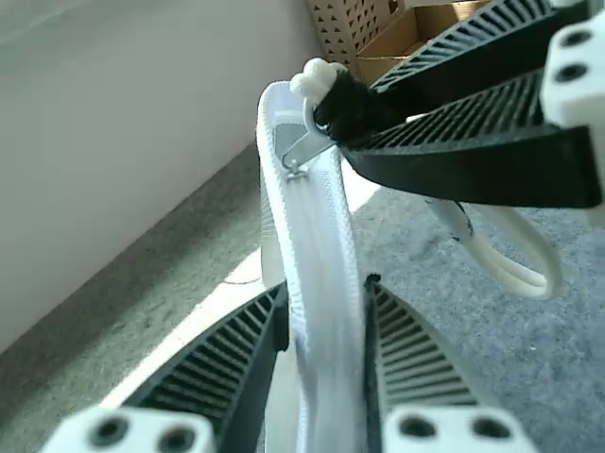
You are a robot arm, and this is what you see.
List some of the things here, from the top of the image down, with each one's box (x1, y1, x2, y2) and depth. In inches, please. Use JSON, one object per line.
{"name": "cardboard box", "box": [356, 0, 489, 83], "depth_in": 26.5}
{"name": "beige plastic basket", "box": [307, 0, 397, 74], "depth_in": 23.5}

